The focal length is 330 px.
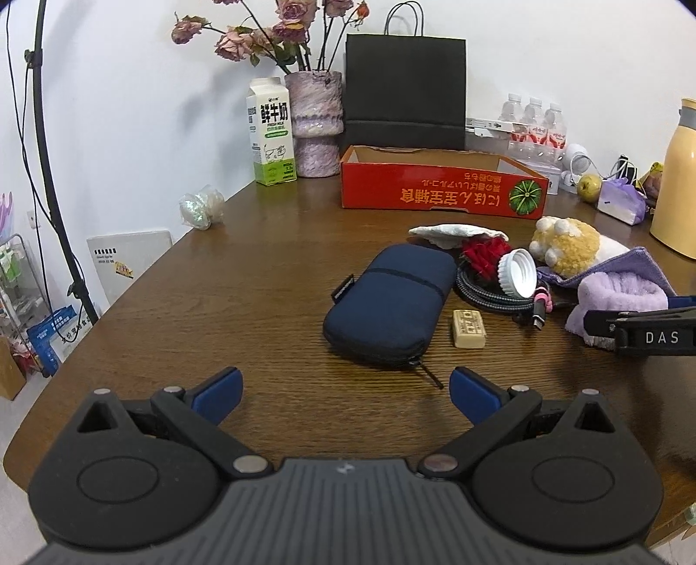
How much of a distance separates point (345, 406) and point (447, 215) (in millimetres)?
358

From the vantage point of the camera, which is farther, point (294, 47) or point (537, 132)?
point (537, 132)

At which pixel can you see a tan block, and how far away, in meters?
(468,328), 0.216 meters

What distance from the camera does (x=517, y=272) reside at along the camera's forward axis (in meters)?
0.24

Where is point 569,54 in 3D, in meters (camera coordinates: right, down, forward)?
(0.591, -0.622, 0.528)

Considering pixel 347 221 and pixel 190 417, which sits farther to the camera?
pixel 347 221

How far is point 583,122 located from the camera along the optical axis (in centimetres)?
62.2

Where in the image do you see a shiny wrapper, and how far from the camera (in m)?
(202, 211), 0.411 m

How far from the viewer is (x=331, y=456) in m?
0.15

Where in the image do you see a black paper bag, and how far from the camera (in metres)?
[405, 91], 0.572 metres

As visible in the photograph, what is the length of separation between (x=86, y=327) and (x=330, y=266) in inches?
50.30

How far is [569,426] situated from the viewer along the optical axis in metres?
0.07

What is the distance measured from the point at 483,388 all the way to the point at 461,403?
0.063 feet

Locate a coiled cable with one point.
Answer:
(483, 296)

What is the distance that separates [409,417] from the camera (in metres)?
0.17

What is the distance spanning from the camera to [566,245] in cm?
25.5

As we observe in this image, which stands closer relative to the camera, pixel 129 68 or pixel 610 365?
pixel 610 365

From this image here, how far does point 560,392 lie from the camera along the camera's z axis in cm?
17.2

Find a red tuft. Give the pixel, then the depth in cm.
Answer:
(483, 254), 26.4 cm

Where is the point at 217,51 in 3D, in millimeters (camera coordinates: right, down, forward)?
(-240, -444, 448)

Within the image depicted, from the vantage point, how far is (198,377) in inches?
7.86

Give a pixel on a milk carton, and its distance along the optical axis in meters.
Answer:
(272, 135), 0.595 meters

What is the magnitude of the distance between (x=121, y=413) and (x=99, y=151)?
1.12 meters
